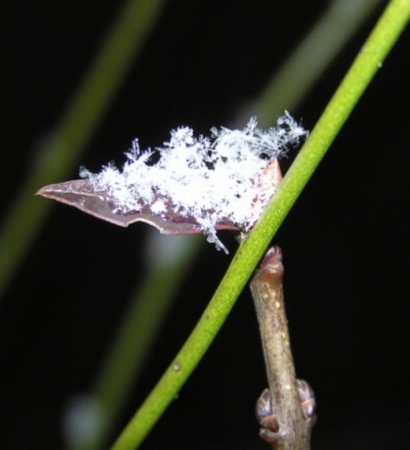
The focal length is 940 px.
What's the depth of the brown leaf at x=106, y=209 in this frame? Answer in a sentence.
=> The camera sees the brown leaf at x=106, y=209 at a depth of 0.083 m.
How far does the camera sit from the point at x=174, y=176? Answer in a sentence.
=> The point at x=174, y=176 lies at roughly 0.090 m from the camera.
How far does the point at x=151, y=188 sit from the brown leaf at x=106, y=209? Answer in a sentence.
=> The direct distance between the brown leaf at x=106, y=209 and the point at x=151, y=188 works out to 0.007 m.
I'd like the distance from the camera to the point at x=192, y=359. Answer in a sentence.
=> The photo places the point at x=192, y=359 at a depth of 0.085 m.
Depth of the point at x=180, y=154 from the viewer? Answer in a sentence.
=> From the viewpoint of this photo, the point at x=180, y=154 is 0.093 m away.
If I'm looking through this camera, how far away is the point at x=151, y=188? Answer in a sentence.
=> In camera coordinates, the point at x=151, y=188 has a depth of 0.089 m.
